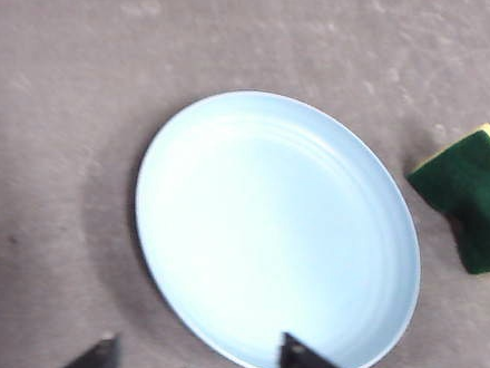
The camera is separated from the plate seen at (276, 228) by 35 cm.
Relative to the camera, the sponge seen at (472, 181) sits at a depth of 39 cm.
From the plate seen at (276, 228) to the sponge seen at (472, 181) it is 16 cm.
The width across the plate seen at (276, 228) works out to 20 cm.
